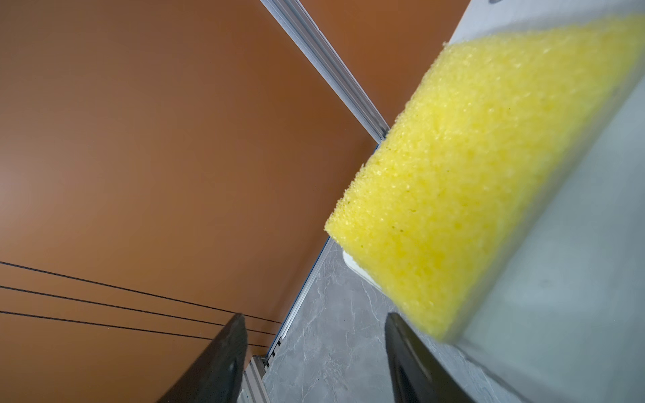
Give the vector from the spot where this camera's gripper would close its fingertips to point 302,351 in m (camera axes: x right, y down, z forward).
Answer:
(-0.027, 0.298, 0.444)

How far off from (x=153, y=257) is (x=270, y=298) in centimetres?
31.1

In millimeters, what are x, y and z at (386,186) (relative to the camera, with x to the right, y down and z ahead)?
(34, -4, 106)

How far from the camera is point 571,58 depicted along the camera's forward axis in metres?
0.08

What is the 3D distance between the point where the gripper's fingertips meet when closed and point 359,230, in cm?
4.3

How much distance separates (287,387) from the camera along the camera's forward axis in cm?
52.3

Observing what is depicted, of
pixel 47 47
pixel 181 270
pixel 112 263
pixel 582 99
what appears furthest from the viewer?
pixel 181 270

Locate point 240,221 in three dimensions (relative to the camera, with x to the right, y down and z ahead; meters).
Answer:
(-0.177, 0.060, 0.541)

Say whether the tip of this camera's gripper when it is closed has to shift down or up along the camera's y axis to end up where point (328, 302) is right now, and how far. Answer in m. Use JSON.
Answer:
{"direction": "down", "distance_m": 0.194}

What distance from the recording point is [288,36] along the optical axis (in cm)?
50.7

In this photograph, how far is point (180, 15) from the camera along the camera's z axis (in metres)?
0.40

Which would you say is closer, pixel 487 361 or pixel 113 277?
pixel 487 361

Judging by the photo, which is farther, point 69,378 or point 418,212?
point 69,378

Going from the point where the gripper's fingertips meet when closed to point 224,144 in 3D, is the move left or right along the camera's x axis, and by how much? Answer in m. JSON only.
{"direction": "left", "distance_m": 0.193}

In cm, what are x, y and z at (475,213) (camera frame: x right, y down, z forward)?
(5.6, 0.6, 7.9)

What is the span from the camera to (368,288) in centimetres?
49.2

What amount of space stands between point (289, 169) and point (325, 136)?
0.13 meters

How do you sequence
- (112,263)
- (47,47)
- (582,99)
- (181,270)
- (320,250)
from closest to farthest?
1. (582,99)
2. (47,47)
3. (112,263)
4. (181,270)
5. (320,250)

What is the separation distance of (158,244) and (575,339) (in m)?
0.56

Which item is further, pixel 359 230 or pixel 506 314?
pixel 359 230

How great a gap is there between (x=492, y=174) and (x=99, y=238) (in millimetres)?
561

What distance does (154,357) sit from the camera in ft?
1.66

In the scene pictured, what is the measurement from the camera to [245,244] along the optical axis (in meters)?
0.56

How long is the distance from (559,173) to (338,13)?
495 millimetres

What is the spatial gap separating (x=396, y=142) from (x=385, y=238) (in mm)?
46

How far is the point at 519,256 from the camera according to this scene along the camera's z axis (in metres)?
0.08

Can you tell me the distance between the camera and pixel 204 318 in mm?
547
